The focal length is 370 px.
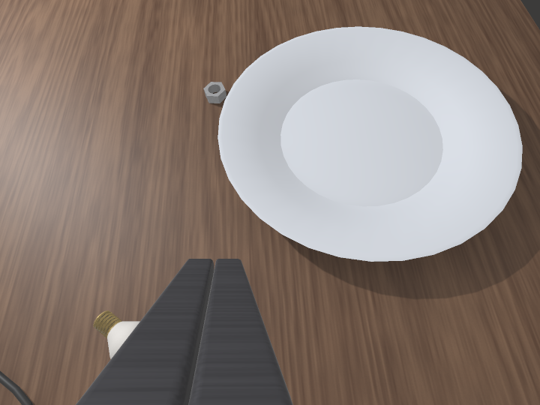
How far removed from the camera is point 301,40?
31.0cm

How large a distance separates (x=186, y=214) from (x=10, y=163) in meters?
0.154

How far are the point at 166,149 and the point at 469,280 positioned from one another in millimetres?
230

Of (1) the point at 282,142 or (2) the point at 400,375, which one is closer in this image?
(2) the point at 400,375

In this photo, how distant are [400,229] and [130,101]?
0.242m

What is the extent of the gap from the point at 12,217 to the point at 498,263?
332mm

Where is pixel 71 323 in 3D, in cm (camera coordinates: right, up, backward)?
(-12.2, -7.5, -22.6)

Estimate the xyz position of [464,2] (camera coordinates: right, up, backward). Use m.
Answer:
(0.187, 0.192, -0.352)

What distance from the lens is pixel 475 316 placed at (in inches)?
8.45

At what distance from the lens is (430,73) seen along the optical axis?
11.54 inches

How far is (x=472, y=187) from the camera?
0.788 ft

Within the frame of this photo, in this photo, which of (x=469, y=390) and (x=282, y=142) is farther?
(x=282, y=142)

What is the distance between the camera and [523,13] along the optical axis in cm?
34.0

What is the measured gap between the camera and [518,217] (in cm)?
24.3

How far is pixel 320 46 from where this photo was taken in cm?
31.0

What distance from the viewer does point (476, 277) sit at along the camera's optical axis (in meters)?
0.225

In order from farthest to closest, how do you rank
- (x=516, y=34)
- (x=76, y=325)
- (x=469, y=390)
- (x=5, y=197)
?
(x=516, y=34) → (x=5, y=197) → (x=76, y=325) → (x=469, y=390)

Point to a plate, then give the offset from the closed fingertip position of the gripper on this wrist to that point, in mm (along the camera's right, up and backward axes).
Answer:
(370, 144), offset (88, 64, -182)

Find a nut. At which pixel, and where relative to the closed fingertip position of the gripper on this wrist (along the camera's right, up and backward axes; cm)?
(215, 88), offset (-3.3, 11.7, -21.9)
